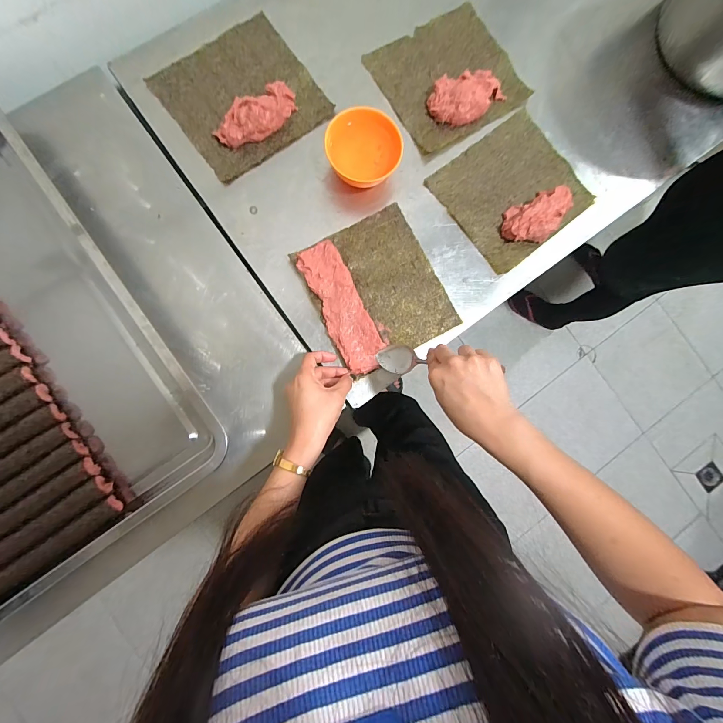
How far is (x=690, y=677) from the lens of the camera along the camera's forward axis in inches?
7.06

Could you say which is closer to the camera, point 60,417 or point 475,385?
point 475,385

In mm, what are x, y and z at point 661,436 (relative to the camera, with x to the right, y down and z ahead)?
(1238, 308, 1381)

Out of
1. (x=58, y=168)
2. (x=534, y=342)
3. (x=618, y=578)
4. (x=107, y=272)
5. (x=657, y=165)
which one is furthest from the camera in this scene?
(x=534, y=342)

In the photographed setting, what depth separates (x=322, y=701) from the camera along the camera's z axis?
15.3 cm

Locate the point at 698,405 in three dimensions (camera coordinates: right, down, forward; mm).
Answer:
(1417, 186, 1410)

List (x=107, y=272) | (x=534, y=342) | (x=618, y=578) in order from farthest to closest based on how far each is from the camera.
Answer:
(x=534, y=342) > (x=107, y=272) > (x=618, y=578)

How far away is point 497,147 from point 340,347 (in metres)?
0.398

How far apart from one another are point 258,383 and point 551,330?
4.334 feet

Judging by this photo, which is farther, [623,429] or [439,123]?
[623,429]

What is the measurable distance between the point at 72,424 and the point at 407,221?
54.0 cm

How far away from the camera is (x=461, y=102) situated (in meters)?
0.490

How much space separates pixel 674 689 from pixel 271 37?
0.781 metres

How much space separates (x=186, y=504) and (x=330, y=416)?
0.244 metres

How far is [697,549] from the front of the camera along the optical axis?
1362mm

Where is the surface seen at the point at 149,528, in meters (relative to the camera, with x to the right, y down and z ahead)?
(-0.279, 0.220, 0.441)

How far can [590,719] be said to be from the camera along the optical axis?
13.2 centimetres

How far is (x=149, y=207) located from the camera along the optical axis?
473 millimetres

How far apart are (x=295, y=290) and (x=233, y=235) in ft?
0.384

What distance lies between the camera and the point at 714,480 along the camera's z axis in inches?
54.85

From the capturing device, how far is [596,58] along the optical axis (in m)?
0.561

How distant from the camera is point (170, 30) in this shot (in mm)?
495
